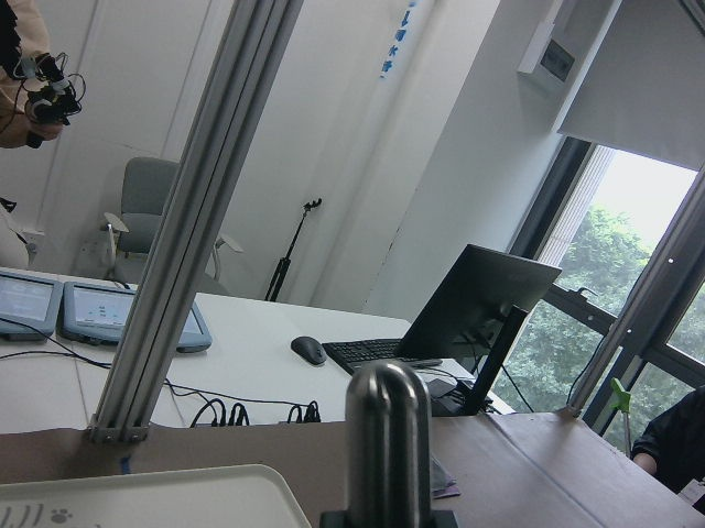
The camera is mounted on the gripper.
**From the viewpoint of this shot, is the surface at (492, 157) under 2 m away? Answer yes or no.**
No

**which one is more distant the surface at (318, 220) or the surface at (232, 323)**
The surface at (318, 220)

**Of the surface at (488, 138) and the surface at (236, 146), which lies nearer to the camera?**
The surface at (236, 146)

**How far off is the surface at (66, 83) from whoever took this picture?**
1.06 m

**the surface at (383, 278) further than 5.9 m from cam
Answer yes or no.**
No

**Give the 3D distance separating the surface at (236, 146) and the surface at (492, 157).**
2.32 m

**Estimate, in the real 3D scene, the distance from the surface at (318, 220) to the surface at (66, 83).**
1.92 m

